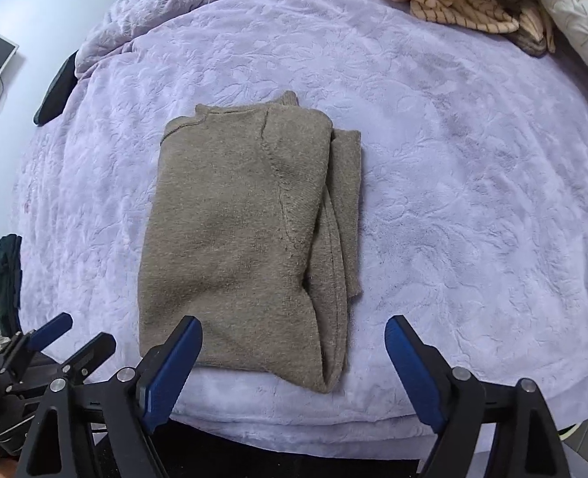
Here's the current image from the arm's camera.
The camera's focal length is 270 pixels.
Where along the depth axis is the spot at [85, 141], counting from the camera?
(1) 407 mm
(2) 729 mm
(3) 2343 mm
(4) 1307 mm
1
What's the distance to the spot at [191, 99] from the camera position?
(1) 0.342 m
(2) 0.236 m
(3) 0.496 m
1
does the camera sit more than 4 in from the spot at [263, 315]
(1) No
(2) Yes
2
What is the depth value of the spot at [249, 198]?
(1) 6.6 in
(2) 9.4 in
2
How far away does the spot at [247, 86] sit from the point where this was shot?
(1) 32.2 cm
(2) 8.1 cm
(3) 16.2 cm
1
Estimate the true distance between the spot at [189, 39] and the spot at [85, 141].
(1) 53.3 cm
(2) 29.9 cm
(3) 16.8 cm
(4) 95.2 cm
2
